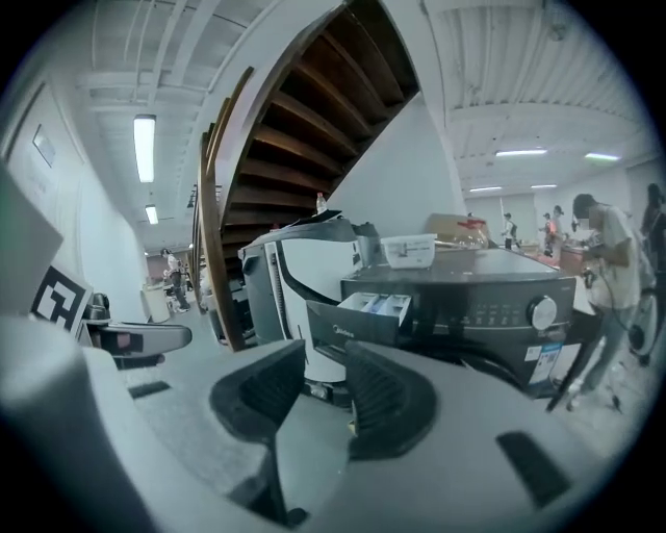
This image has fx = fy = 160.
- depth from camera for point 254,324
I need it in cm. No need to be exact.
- The depth is 92 cm.
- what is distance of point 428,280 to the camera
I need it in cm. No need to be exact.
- Somewhere near 30 cm.
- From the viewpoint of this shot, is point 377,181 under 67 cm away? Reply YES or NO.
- NO.
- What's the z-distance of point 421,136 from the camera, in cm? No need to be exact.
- Close to 121 cm.
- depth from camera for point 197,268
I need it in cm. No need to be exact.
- Depth: 205 cm.
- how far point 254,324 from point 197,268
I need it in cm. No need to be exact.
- The distance is about 196 cm.
